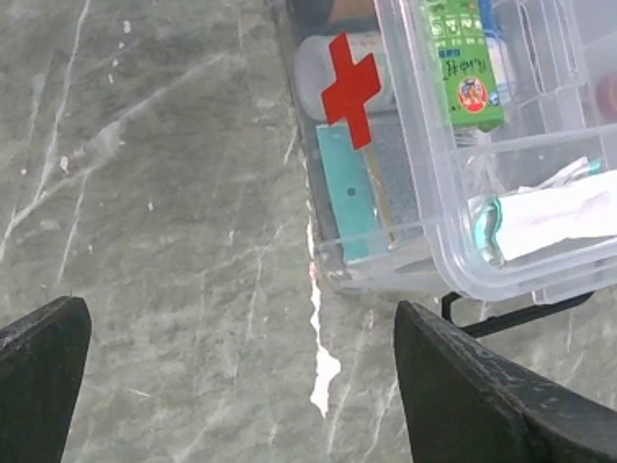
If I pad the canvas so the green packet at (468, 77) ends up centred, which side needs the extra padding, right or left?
right
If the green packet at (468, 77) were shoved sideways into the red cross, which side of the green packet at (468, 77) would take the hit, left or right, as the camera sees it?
left
